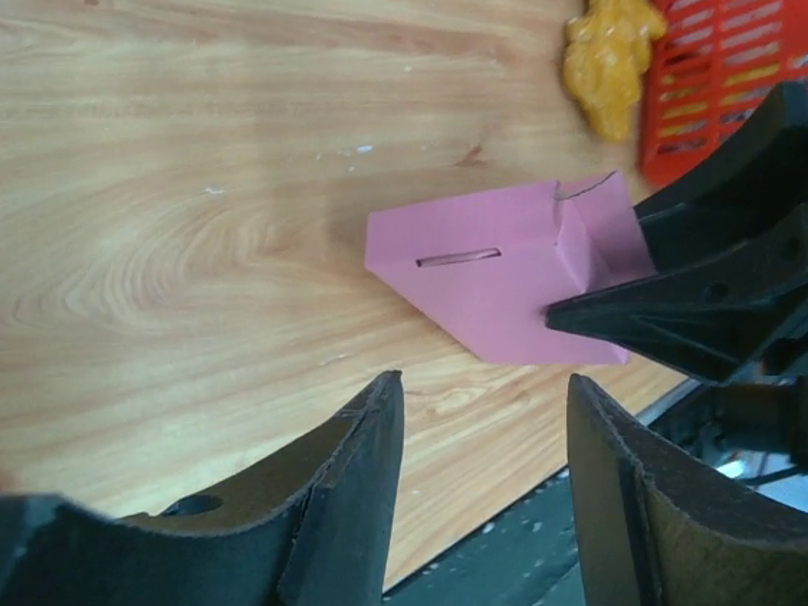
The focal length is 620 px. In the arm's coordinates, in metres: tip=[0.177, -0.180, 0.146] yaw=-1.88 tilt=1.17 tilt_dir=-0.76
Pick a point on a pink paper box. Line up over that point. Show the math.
Pink paper box: pixel (485, 255)
Spot straight below the gripper: (229, 375)
Error right in the picture ≈ 0.060 m
Error up in the picture ≈ 0.046 m
Picture right, in the arm's axes = (cos(yaw), sin(yaw)) = (cos(-1.88), sin(-1.88)) = (-0.304, -0.953)
Picture up, in the arm's axes = (-sin(yaw), cos(yaw)) = (0.953, -0.304)
Move = error right * picture right + error up * picture up = 0.060 * (-0.304, -0.953) + 0.046 * (0.953, -0.304) = (0.026, -0.071) m
Target = tip + move = (0.177, -0.180) + (0.026, -0.071) = (0.203, -0.251) m
Distance to move = sqrt(0.026^2 + (-0.071)^2) = 0.076 m
Lined up before the move (within 0.02 m)? 0.076 >= 0.02, so no
